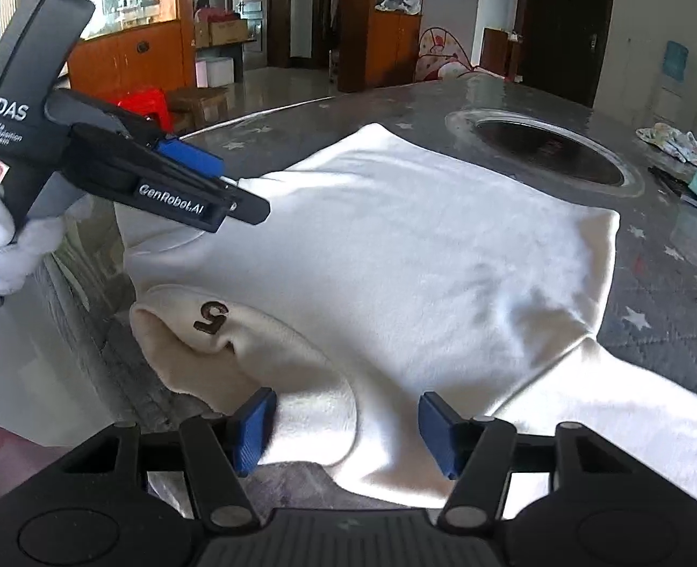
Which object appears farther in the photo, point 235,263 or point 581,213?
point 581,213

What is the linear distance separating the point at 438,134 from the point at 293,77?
405.7 cm

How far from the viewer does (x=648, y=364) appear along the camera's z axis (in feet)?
0.63

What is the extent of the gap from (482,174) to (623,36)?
4354 millimetres

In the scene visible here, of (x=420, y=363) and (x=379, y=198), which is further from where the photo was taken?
(x=379, y=198)

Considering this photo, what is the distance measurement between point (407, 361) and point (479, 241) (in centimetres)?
12.7

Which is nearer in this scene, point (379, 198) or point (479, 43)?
point (379, 198)

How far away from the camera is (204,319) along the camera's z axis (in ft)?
0.60

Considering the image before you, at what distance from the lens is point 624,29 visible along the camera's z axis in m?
2.71

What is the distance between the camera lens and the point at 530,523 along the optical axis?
0.05m

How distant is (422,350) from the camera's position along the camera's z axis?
19.3 centimetres

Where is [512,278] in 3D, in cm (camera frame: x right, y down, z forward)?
(10.5, -0.4, 24.2)

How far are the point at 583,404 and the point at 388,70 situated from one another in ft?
12.40

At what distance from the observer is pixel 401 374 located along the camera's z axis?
0.593 feet

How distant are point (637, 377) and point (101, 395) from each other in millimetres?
278

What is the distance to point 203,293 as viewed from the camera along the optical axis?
0.654 feet

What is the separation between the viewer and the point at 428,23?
324.2cm

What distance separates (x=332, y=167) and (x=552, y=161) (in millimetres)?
307

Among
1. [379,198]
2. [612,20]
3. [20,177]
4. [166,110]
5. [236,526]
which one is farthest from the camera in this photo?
[612,20]

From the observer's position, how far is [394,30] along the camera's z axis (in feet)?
10.21

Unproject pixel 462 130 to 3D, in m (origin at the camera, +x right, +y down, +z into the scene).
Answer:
(0.155, -0.210, 0.504)

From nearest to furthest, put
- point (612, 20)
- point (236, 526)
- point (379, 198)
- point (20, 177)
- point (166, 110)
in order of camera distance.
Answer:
1. point (236, 526)
2. point (20, 177)
3. point (379, 198)
4. point (166, 110)
5. point (612, 20)

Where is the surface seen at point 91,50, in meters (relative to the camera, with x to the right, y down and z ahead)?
(-1.240, -1.153, 1.392)
